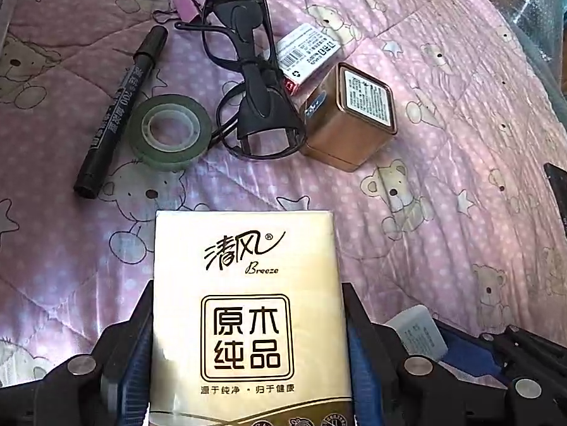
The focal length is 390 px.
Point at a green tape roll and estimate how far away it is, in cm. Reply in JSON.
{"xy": [160, 116], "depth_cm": 22.5}
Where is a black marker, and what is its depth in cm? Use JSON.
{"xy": [110, 130], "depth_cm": 19.9}
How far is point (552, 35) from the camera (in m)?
0.718
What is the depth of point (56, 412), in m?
0.060
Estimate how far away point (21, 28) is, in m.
0.219
